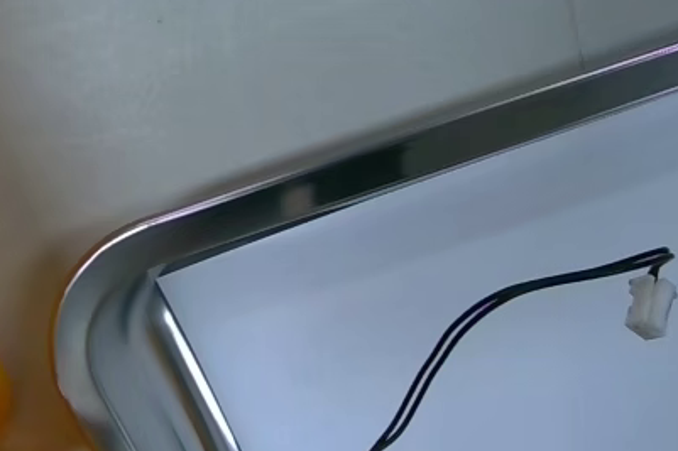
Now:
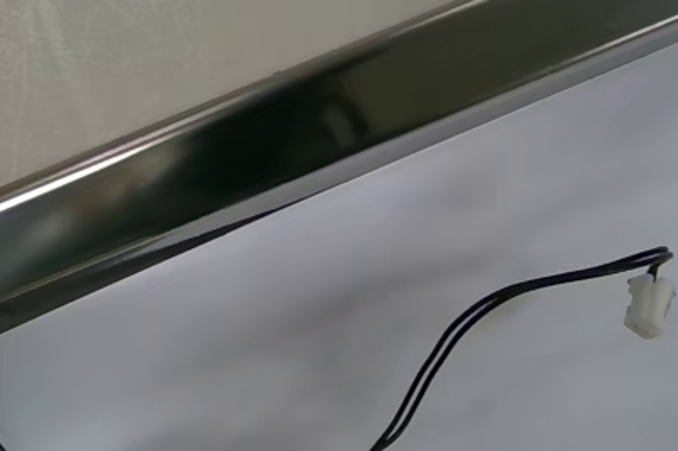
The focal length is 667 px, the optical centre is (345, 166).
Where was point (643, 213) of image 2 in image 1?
[559, 220]
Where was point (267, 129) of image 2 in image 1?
[362, 168]
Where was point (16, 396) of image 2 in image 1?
[191, 304]
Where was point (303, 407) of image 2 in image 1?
[353, 323]
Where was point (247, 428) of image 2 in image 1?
[320, 333]
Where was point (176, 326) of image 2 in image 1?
[286, 269]
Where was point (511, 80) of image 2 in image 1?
[480, 150]
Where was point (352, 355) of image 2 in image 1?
[384, 293]
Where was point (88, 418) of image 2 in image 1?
[230, 320]
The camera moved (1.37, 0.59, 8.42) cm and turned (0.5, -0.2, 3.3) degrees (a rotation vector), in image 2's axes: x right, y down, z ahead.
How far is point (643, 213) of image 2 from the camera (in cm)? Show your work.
In image 1: (559, 220)
Lens distortion: small
With the camera's turn undone = (559, 220) rotated by (-0.5, 0.2, -3.3) degrees = (565, 213)
Parallax in x = 565 - 643 = -78 px
Pixels from centre = 565 - 345 = 220 px
Depth = (focal length * move right - pixels from centre * move ahead) / parallax = (667 * 1.37 - 220 * 8.42) / (-78) = (913.79 - 1852.4) / (-78) = -938.61 / (-78) = 12.0 cm
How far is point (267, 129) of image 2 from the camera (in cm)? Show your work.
In image 1: (362, 168)
Lens distortion: small
With the camera's turn undone = (362, 168) rotated by (-0.5, 0.2, -3.3) degrees = (365, 173)
Parallax in x = 365 - 267 = 98 px
Pixels from centre = 365 - 345 = 20 px
Depth = (focal length * move right - pixels from centre * move ahead) / parallax = (667 * 1.37 - 20 * 8.42) / 98 = (913.79 - 168.4) / 98 = 745.39 / 98 = 7.6 cm
